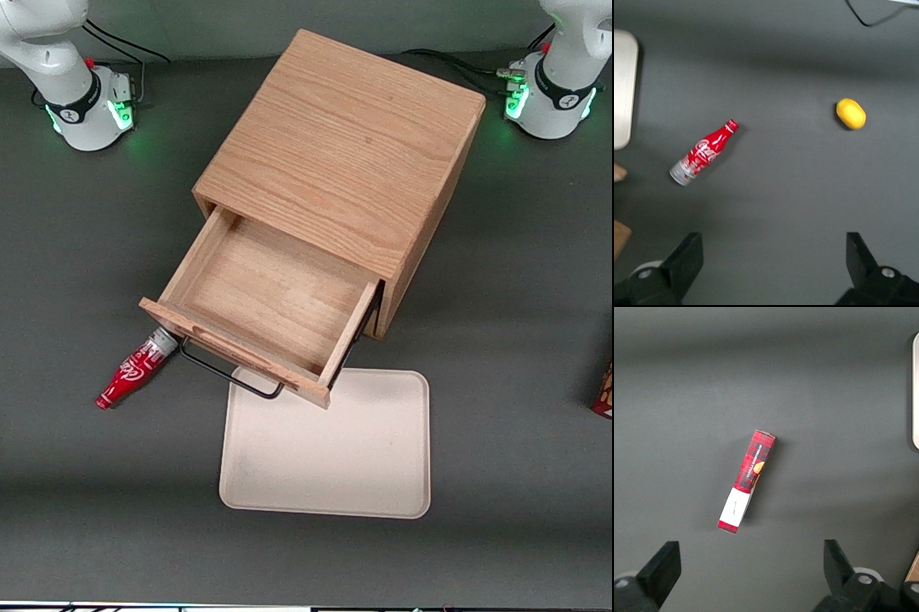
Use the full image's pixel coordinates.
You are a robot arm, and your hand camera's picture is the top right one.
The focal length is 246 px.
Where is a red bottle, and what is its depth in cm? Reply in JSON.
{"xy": [703, 153], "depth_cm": 55.6}
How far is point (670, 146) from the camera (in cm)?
59.9
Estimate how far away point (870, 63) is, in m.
0.623
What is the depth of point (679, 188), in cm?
60.8
